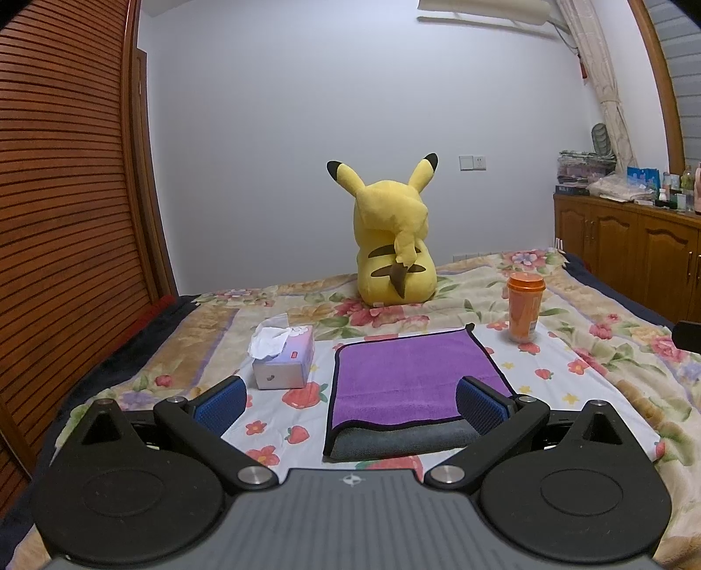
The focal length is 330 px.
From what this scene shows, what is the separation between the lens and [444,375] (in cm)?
53.1

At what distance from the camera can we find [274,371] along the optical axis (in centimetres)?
54.1

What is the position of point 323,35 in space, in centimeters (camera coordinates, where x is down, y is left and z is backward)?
(-157.4, 18.3, -143.0)

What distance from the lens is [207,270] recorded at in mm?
1905

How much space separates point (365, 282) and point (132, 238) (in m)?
0.734

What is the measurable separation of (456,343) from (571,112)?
2053mm

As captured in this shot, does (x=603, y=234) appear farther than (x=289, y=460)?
Yes

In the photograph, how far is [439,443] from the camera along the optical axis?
37.9 centimetres

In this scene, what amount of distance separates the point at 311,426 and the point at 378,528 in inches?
17.15

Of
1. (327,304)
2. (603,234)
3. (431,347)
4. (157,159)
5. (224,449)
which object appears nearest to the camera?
(224,449)

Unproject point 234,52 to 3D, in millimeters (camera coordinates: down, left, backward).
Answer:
(-1518, 726, -1433)

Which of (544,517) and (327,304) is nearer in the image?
(544,517)

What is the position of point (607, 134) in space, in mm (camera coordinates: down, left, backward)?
(-1078, -1612, -1389)

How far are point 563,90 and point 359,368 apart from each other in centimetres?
225.3

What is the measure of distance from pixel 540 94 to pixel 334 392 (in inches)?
85.65

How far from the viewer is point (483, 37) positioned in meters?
1.415

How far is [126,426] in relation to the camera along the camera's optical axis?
69mm

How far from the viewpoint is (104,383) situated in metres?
0.518

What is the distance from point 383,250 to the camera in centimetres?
89.5

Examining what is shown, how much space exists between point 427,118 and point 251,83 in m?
1.053

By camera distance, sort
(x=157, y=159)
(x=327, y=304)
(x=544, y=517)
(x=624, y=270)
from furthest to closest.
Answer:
1. (x=157, y=159)
2. (x=624, y=270)
3. (x=327, y=304)
4. (x=544, y=517)

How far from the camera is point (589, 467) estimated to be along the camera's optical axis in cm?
5.2

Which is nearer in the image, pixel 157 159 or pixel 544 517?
pixel 544 517
